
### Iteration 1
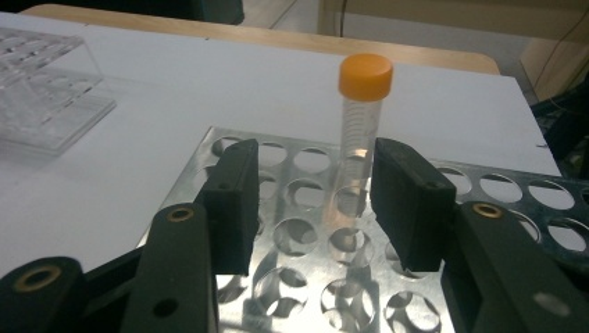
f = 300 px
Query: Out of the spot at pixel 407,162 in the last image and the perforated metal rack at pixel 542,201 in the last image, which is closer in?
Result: the spot at pixel 407,162 in the last image

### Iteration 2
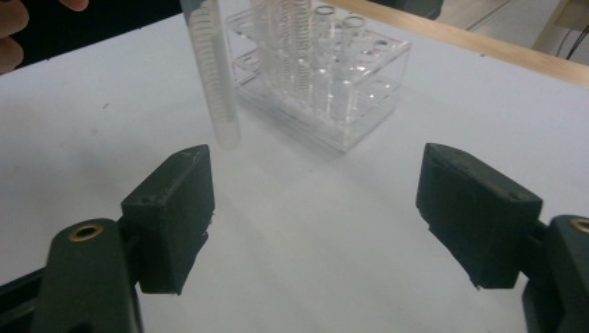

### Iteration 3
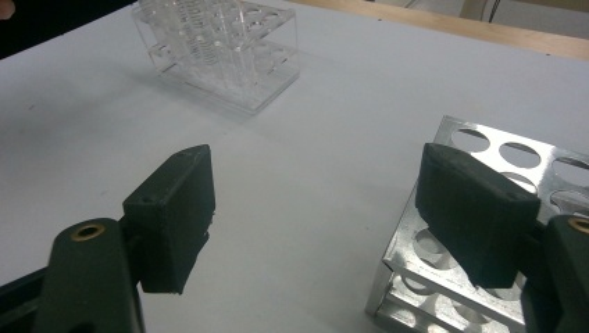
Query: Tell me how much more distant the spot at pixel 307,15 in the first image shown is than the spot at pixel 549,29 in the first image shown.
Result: The spot at pixel 307,15 in the first image shown sits 107.5 centimetres further back.
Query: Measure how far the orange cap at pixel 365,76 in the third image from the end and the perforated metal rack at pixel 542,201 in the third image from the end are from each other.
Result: My estimate is 11.2 centimetres.

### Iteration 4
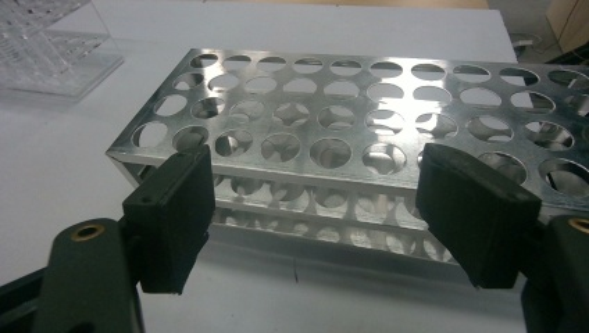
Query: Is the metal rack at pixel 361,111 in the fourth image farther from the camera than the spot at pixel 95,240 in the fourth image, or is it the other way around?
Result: The metal rack at pixel 361,111 in the fourth image sits farther back.
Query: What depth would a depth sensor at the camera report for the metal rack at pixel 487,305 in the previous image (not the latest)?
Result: Approximately 10.7 centimetres.
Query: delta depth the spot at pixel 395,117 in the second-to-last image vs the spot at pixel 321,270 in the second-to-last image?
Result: I'd say 9.1 centimetres.
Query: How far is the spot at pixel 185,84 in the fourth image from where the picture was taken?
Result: Roughly 20.0 centimetres.
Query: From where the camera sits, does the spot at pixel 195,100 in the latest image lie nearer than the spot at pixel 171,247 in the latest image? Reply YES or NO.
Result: NO
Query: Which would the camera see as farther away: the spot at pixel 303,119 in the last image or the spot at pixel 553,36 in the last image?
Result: Probably the spot at pixel 553,36 in the last image.
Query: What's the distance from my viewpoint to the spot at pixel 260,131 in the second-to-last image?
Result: The camera is 28.5 centimetres from the spot at pixel 260,131 in the second-to-last image.
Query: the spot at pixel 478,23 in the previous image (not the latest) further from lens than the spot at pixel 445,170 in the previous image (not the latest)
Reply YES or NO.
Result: YES
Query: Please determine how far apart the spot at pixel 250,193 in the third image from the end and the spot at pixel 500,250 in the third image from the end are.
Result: 18.8 centimetres
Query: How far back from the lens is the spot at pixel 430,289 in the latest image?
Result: Roughly 16.6 centimetres.
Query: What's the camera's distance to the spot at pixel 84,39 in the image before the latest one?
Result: It's about 44.0 centimetres away.
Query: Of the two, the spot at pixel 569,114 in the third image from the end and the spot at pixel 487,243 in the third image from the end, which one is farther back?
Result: I'd go with the spot at pixel 569,114 in the third image from the end.
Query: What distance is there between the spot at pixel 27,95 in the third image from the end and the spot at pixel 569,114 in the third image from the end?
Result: About 56.7 centimetres apart.
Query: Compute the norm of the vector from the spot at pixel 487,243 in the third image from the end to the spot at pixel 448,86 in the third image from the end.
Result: Roughly 30.1 centimetres in a straight line.
